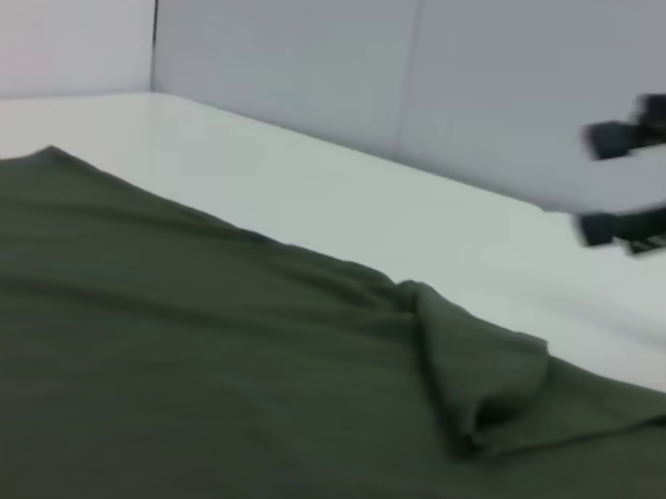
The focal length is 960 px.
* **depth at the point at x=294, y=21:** 110.7 centimetres
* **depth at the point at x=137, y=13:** 119.0 centimetres
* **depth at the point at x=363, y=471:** 44.3 centimetres
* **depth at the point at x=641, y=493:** 45.8 centimetres
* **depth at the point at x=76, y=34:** 112.8 centimetres
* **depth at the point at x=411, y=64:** 103.6 centimetres
